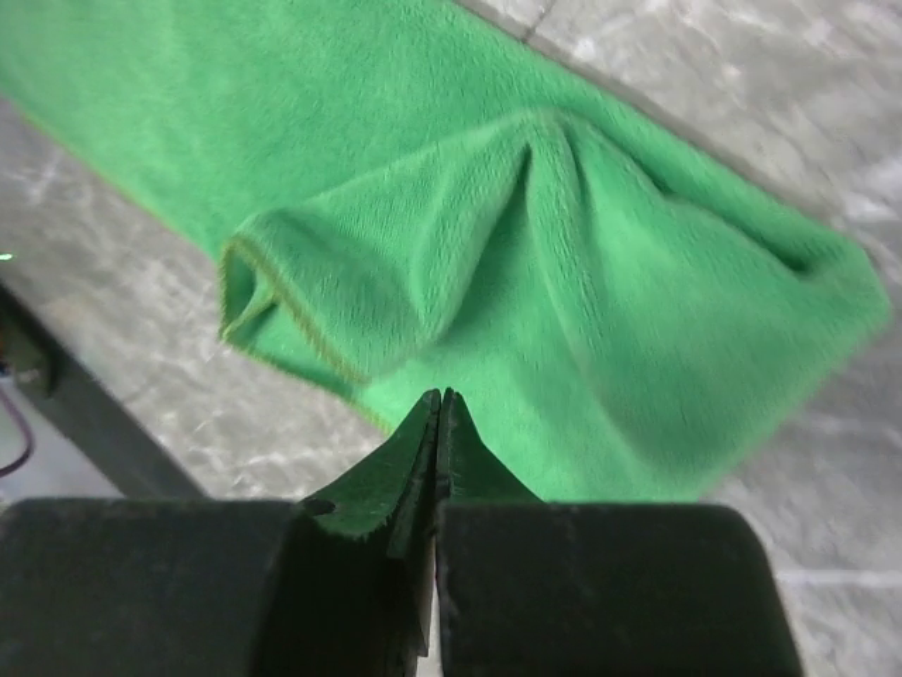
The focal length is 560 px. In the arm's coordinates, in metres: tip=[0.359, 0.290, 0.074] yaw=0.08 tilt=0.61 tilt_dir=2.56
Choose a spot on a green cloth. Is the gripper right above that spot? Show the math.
Green cloth: pixel (430, 210)
Going straight down, the gripper lands at: (510, 335)
Gap right in the picture ~ -0.020 m
Gap up in the picture ~ 0.042 m
Picture right, in the arm's axes = (cos(yaw), sin(yaw)) = (cos(0.08), sin(0.08)) = (0.997, 0.080)
Picture up, in the arm's axes = (-sin(yaw), cos(yaw)) = (-0.080, 0.997)
Move = gap right * picture right + gap up * picture up = -0.020 * (0.997, 0.080) + 0.042 * (-0.080, 0.997) = (-0.023, 0.040) m
Goal = tip + move = (0.359, 0.290) + (-0.023, 0.040) = (0.336, 0.330) m
Length of the move = sqrt((-0.023)**2 + 0.040**2) = 0.046 m
Lined up (within 0.02 m)? 0.046 >= 0.02, so no
